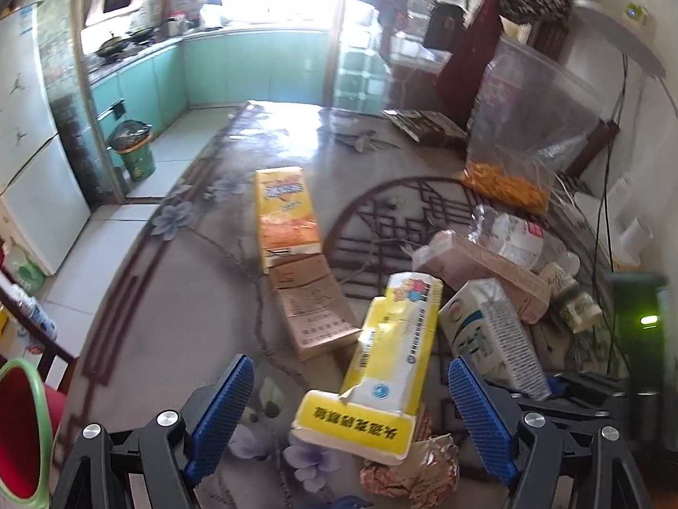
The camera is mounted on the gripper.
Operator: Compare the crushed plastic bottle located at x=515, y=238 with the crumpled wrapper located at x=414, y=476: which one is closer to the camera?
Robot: crumpled wrapper
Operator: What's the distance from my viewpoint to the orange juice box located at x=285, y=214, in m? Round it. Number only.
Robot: 0.28
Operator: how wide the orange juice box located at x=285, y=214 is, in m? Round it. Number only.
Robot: 0.06
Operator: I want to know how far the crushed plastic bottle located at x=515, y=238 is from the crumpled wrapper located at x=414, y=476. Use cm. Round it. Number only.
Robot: 27
